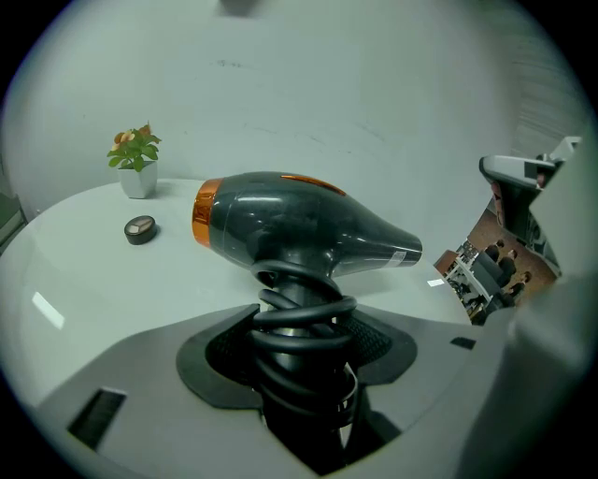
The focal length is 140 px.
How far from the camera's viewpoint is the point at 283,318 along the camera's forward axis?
8.2 centimetres

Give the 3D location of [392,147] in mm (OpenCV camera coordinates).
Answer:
(306, -298, 365)

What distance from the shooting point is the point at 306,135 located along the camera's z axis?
32.5 cm

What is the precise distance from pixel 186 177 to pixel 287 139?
0.307 m

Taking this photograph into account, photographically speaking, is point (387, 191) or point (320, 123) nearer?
point (320, 123)

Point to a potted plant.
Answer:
(135, 164)

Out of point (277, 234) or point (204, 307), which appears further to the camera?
point (204, 307)

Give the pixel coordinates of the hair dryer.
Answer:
[299, 224]

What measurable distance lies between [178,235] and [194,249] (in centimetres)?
4.2

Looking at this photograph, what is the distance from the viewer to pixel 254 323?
3.41 inches

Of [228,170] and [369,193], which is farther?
[369,193]

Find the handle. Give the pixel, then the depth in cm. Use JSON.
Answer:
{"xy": [292, 329], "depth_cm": 8.3}

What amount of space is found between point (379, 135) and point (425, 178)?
30.4cm

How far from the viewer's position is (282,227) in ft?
0.322

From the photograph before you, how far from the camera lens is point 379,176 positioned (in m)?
0.425

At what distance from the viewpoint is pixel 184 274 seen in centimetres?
14.5

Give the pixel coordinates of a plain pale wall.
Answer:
(328, 94)

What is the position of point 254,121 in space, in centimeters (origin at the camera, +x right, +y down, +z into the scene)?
(-11.1, -29.2, 28.3)

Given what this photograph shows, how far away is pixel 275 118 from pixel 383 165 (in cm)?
36.5

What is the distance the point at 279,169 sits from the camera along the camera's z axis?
0.373 m

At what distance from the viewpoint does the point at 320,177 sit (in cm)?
40.4
